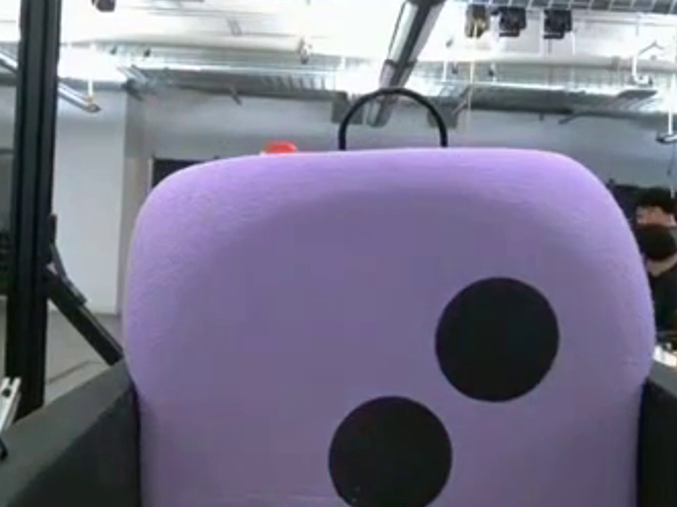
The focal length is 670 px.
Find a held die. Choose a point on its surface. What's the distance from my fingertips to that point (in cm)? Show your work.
Where the fingertips would meet: at (380, 384), depth: about 10.9 cm
Held die: at (387, 397), depth: about 9.1 cm
Forward = object depth - fingertip depth = 9.1 - 10.9 = -1.8 cm
Right of the fingertips: about -0.1 cm
Down from the fingertips: about -0.1 cm
Distance = sqrt(forward^2 + right^2 + down^2) = sqrt((-1.8)^2 + (-0.1)^2 + (-0.1)^2) = 1.8 cm
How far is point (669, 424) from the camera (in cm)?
9.4
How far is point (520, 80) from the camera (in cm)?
474.4
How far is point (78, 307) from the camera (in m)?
0.748
